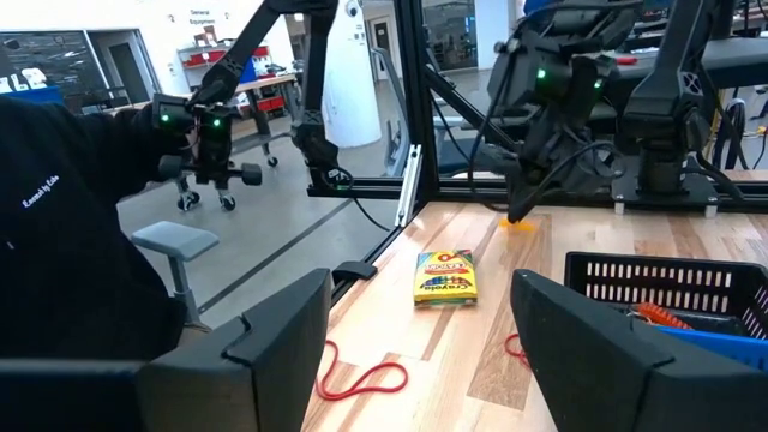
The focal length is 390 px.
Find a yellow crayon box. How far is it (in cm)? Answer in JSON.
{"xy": [444, 286], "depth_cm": 45.5}
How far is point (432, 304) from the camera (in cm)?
44.4
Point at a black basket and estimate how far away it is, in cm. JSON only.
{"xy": [713, 292], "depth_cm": 35.2}
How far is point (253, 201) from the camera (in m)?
3.588
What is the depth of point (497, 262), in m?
0.506
